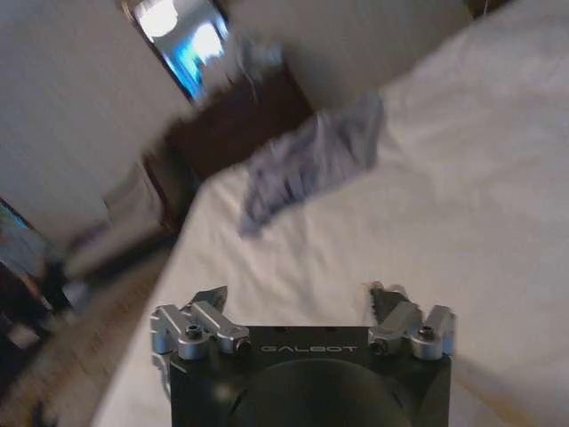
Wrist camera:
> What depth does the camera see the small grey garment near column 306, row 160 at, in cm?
93.3 centimetres
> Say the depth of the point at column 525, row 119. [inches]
24.8 inches
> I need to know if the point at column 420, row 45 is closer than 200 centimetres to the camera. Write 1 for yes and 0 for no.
0
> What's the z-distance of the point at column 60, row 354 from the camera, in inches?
107.2 inches
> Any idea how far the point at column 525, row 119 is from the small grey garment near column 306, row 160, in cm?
48.7 centimetres
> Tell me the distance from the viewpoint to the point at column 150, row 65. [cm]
309.3 centimetres
